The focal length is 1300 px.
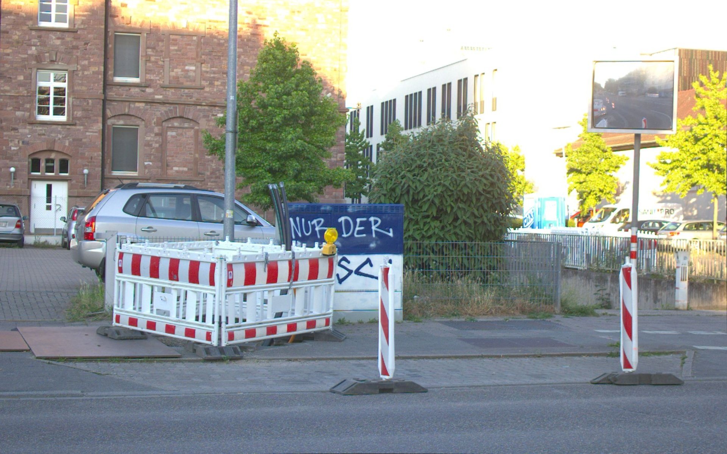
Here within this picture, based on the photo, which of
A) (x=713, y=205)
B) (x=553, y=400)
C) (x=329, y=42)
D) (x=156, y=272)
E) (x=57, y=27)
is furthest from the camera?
(x=713, y=205)

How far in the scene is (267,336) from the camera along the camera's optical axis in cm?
1590

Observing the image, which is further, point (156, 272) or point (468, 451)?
point (156, 272)

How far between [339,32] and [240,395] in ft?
148

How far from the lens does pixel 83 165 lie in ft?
173

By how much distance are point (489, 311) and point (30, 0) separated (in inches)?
1492

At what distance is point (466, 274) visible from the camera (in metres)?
20.4

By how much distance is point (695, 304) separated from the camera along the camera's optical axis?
22.7 m

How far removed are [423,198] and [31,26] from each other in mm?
35280

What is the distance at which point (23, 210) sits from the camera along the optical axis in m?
44.0

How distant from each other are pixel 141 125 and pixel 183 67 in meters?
2.95

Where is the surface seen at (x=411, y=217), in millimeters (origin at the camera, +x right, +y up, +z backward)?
(696, 71, -17856)

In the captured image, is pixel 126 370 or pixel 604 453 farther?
pixel 126 370

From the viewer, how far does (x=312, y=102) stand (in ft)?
153

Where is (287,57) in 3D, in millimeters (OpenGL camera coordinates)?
(-2714, 6018, -47598)

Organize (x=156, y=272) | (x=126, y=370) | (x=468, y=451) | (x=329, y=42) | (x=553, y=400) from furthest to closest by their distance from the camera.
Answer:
(x=329, y=42) > (x=156, y=272) > (x=126, y=370) > (x=553, y=400) > (x=468, y=451)

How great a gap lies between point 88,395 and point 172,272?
3.80 m

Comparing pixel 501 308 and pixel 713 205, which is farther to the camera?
pixel 713 205

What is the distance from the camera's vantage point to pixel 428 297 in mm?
18431

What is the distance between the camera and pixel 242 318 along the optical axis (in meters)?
14.1

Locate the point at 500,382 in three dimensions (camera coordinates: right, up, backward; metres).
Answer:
(1.35, -1.55, -12.59)

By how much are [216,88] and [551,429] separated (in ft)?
151

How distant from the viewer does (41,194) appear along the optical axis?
171ft
